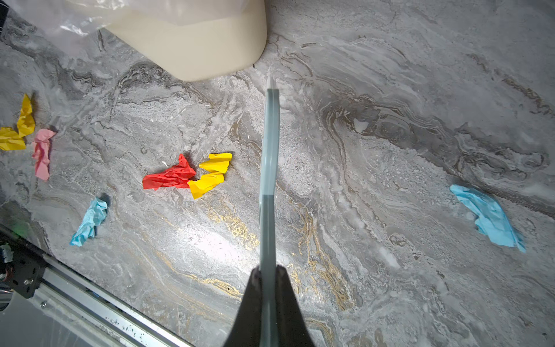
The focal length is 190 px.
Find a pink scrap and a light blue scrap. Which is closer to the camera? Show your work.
Pink scrap: at (41, 142), depth: about 39.6 cm
Light blue scrap: at (95, 214), depth: about 35.2 cm
Depths: 35.2 < 39.6
Closer: light blue scrap
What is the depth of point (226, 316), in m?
0.309
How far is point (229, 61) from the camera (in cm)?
29.0
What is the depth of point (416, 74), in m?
0.277
